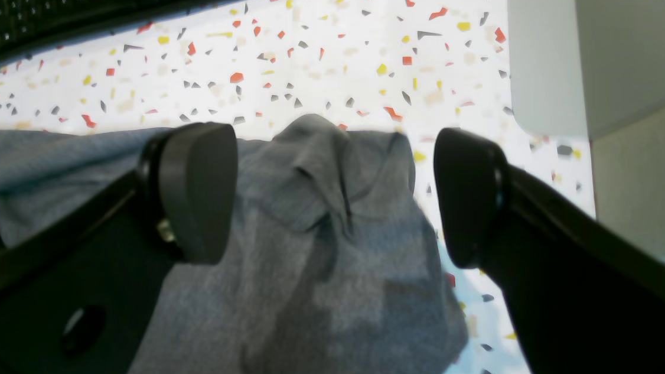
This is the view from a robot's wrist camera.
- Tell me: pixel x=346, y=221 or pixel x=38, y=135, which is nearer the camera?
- Going with pixel x=346, y=221.
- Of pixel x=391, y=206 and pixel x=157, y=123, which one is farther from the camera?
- Probably pixel x=157, y=123.
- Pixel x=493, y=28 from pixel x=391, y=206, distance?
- Roughly 7.9in in a straight line.
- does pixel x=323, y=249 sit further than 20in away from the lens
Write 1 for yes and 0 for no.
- 0
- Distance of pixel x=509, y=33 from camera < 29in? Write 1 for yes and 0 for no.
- 1
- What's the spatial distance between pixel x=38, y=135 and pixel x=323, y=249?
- I get 12.3in.
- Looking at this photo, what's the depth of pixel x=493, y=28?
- That's 11.9in.
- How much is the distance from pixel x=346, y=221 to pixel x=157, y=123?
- It's about 8.5in.
